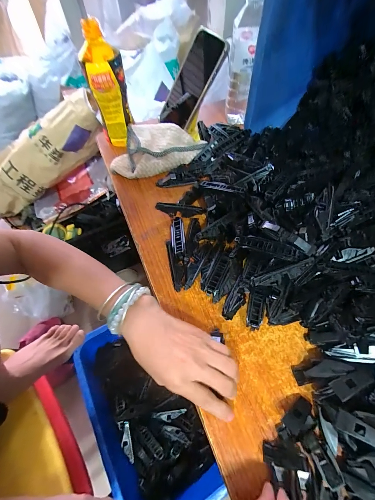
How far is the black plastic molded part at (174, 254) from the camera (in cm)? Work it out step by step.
Edge pixels: (176, 216), (177, 291)
Physical span ≈ 11.3 cm
Span in the image = sqrt((177 - 176)^2 + (291 - 216)^2) = 75 px
Focal length ≈ 240 px
Depth = focal length * physical span / span in the image = 240 * 11.3 / 75 = 36.2 cm
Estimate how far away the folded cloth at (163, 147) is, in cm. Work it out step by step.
Edge pixels: (113, 159), (196, 155)
Physical span ≈ 16.2 cm
Span in the image = sqrt((196 - 113)^2 + (159 - 155)^2) = 83 px
Depth = focal length * physical span / span in the image = 240 * 16.2 / 83 = 46.8 cm
